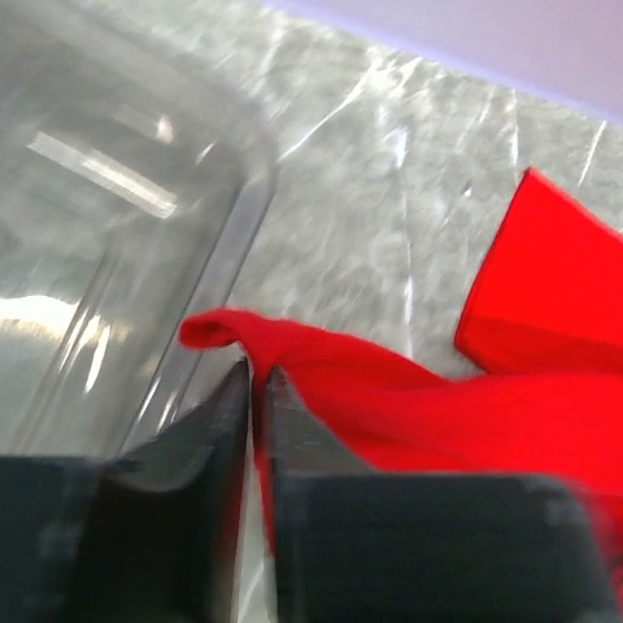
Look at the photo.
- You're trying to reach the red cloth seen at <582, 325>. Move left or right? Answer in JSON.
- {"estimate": "right"}
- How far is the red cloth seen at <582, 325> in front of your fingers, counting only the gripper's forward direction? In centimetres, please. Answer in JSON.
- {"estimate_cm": 16.3}
